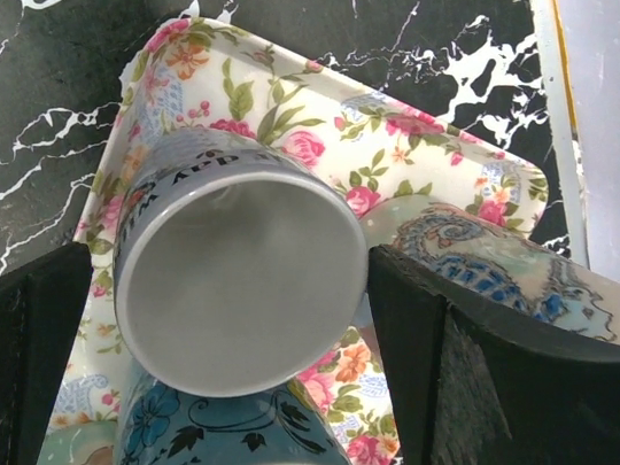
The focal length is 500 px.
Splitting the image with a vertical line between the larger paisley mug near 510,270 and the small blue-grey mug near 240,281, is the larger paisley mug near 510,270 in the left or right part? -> right
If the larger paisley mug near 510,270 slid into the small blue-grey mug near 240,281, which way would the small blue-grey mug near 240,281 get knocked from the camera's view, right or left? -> left
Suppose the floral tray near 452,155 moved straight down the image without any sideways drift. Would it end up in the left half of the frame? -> no
